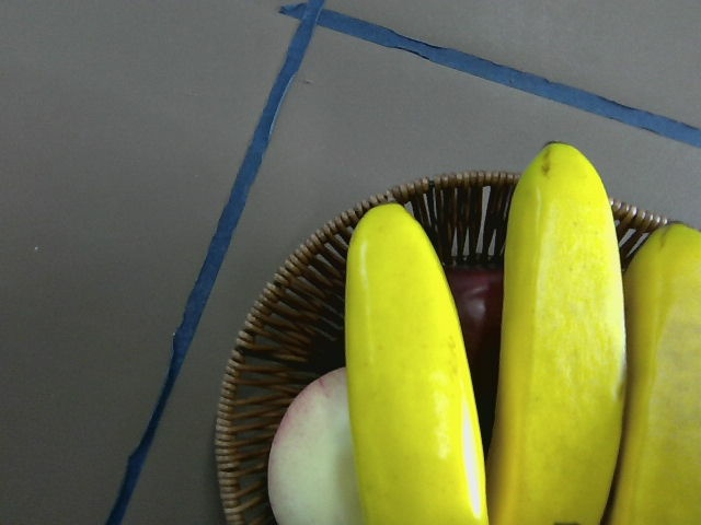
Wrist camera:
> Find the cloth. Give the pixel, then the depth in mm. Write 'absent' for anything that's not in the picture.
absent
> Give the 3D distance separating the spot at pixel (186, 60) and the spot at pixel (596, 128). [mm]
~226 millimeters
